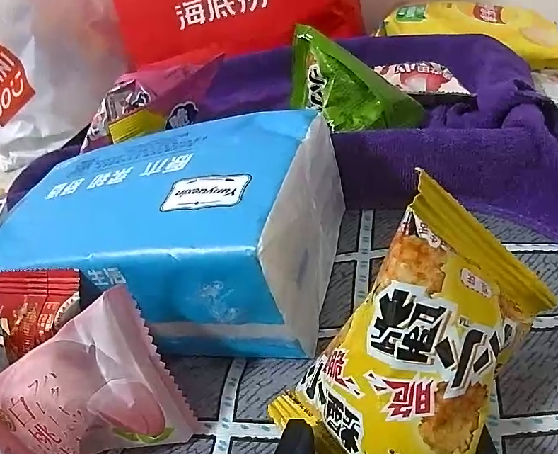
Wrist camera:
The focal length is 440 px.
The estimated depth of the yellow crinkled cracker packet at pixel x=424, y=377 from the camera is 8.0 cm.
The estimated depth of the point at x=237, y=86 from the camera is 38.4 cm.
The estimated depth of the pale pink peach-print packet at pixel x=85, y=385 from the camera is 11.6 cm.
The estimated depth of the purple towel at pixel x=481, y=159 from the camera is 16.5 cm.
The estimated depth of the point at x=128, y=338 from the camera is 12.2 cm.
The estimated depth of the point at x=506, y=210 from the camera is 17.0 cm.
